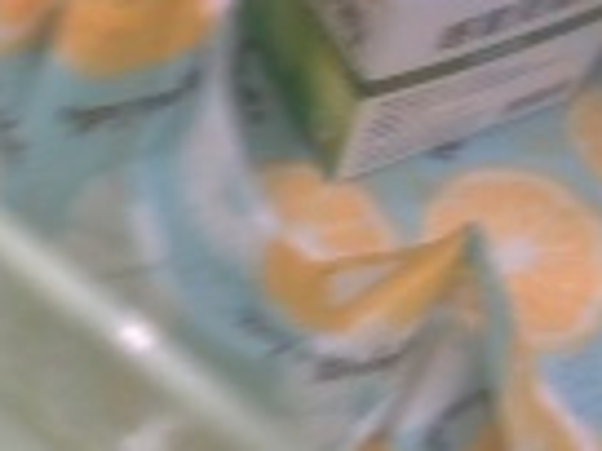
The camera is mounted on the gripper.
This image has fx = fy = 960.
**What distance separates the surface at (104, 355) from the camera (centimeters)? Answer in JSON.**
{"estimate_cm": 14.6}

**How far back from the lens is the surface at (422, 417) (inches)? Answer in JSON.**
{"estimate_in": 8.8}

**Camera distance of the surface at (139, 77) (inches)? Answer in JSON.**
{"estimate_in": 7.8}

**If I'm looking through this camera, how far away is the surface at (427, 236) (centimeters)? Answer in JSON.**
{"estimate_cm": 25.0}

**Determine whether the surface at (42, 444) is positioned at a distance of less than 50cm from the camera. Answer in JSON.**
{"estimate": true}

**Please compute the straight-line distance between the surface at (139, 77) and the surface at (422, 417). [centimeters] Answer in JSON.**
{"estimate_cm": 10.0}

